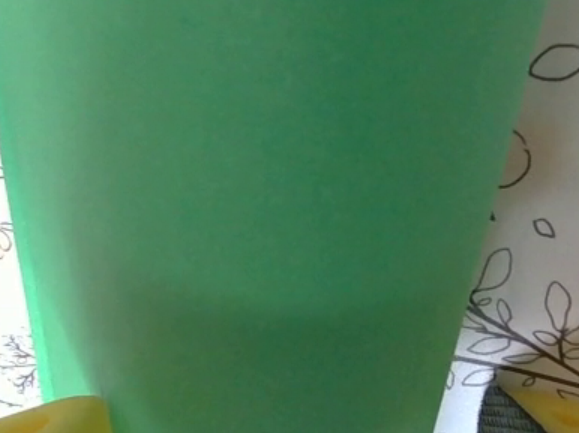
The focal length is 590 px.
Lateral shift needed to align the end effector with the green paper sheet seen at [257, 45]? I need it in mm. Answer: 5 mm left
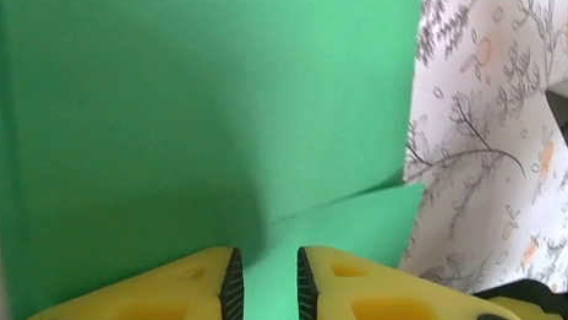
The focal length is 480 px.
Lateral shift needed to align the end effector with the green paper seen at [369, 226]? I need it in mm. Answer: 26 mm right
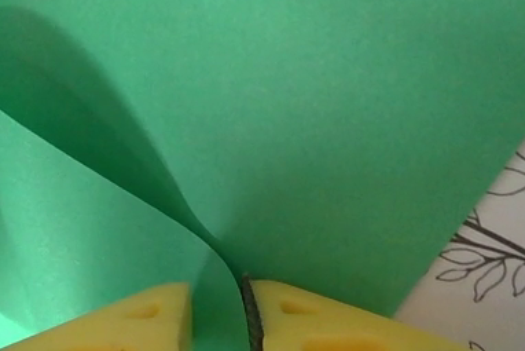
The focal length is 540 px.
Lateral shift needed to align the end effector with the plain bright-green paper sheet seen at [281, 7]? I need it in mm. Answer: 9 mm right
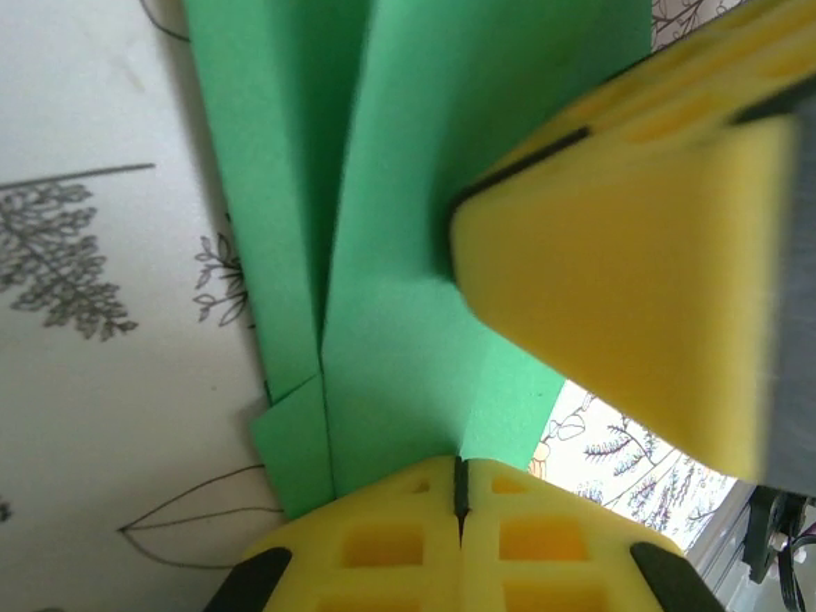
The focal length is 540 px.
Lateral shift needed to align the end effector with the plain bright-green paper sheet seen at [470, 45]? I need it in mm. Answer: 1 mm right
